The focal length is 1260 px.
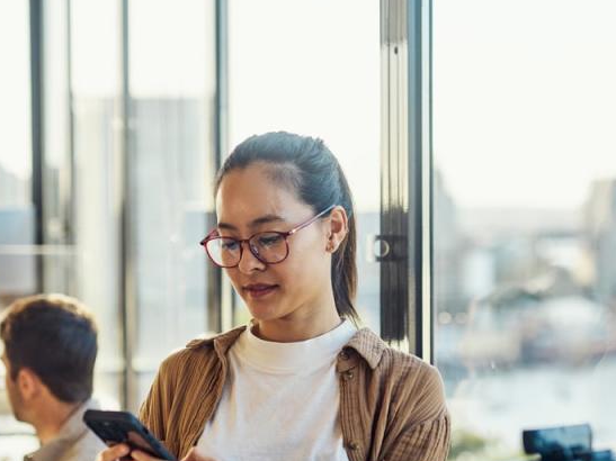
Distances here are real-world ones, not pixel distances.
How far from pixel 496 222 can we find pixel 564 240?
0.83 feet

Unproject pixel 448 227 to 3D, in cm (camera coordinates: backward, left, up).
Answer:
(-241, -27, 1)

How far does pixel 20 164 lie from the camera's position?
6.54m

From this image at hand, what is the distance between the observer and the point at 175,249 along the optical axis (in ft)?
12.7

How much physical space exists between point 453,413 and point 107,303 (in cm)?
276

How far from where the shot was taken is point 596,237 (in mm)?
2613

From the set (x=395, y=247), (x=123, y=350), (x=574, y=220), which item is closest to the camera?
(x=395, y=247)

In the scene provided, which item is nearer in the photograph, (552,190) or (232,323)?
(552,190)

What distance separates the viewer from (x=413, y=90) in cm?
225

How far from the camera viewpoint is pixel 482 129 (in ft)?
7.85

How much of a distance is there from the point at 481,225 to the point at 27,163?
13.9ft

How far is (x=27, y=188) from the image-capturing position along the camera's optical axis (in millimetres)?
6575

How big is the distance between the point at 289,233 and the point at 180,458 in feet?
1.17

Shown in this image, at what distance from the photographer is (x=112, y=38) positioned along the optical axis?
15.1 feet

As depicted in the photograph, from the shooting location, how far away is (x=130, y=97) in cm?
430

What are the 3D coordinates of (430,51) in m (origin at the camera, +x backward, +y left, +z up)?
(-2.26, -0.22, 0.32)

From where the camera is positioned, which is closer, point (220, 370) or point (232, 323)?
point (220, 370)

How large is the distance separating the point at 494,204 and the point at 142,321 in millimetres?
1821

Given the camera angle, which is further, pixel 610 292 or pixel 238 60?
pixel 238 60

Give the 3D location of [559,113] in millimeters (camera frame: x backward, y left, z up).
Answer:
(-2478, -488, 228)

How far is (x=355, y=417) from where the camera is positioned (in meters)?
1.69

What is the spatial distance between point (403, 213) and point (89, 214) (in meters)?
3.18

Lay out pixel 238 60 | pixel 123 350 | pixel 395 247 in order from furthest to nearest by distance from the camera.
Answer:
1. pixel 123 350
2. pixel 238 60
3. pixel 395 247
